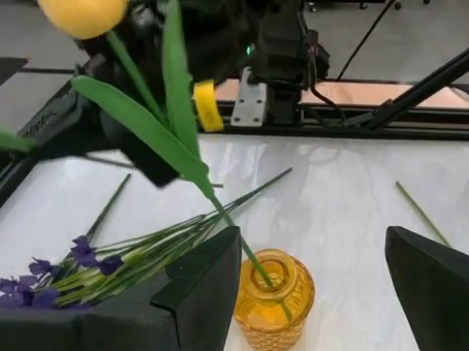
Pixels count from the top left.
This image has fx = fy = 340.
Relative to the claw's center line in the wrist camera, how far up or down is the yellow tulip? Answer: up by 75 millimeters
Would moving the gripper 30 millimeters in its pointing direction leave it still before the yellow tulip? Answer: yes
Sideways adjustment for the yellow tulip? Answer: left by 94 millimeters
